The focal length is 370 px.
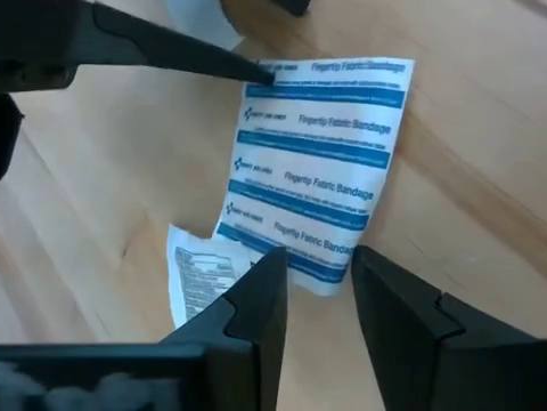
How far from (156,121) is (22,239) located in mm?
164

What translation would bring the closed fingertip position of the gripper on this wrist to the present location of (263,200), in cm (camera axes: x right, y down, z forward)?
(-2.0, -2.0, 1.8)

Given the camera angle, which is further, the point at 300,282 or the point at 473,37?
the point at 300,282

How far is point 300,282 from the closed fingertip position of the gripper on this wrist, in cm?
1.5

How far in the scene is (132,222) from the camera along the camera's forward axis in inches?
6.92

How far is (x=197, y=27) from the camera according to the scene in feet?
0.454

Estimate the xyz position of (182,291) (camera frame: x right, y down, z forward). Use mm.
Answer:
(-37, 35, 155)

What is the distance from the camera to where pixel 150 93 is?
15.9 cm

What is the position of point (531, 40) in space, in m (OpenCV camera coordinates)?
(0.056, -0.036, 0.078)

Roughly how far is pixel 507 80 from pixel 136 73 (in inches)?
5.60

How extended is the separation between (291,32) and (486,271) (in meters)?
0.087

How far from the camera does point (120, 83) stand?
0.564ft

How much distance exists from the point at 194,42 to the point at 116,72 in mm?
71

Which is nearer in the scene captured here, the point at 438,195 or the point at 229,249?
the point at 438,195

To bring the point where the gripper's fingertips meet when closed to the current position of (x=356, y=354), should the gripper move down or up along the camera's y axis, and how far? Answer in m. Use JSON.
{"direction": "down", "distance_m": 0.026}

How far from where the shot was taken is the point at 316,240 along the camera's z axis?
11.5cm

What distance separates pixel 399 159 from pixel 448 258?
0.029m

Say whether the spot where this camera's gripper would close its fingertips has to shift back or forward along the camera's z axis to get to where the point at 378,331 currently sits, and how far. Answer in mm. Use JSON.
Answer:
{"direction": "back", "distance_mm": 23}

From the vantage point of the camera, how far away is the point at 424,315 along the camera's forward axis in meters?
0.066

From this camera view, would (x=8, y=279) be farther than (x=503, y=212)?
Yes

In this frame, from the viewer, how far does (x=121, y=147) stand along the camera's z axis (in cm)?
17.6

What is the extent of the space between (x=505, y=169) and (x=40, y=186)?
0.245 meters

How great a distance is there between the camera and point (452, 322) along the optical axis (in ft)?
0.207

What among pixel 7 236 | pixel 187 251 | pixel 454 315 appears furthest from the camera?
pixel 7 236

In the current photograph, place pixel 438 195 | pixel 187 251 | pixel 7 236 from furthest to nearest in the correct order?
1. pixel 7 236
2. pixel 187 251
3. pixel 438 195

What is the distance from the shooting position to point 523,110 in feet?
0.262

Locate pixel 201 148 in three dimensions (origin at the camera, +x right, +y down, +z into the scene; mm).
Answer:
(-27, -21, 144)
